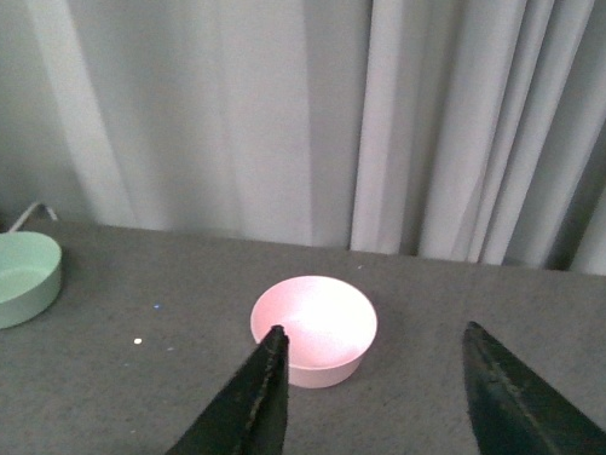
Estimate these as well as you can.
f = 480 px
(1) Pixel <542, 415> is how far from the camera in cm?
Solution: Roughly 6.9 cm
(2) What depth would a depth sensor at the camera report for pixel <364, 180> in cm?
Solution: Roughly 56.1 cm
(3) Based on this photo, what's the distance between pixel <59, 122> and pixel <6, 343> in cm?
Solution: Roughly 26.0 cm
(4) Tell me the distance from the viewpoint to pixel <212, 42>. (Unit: cm)
Solution: Roughly 50.9 cm
(5) What distance separates pixel <512, 107> from the camera in cm?
Solution: Roughly 47.0 cm
(6) Using depth, how far is pixel <131, 242> from pixel <512, 107> in cm?
Solution: Roughly 48.8 cm
(7) Find the depth of pixel <131, 242>. (Unit: cm)
Solution: Roughly 64.4 cm
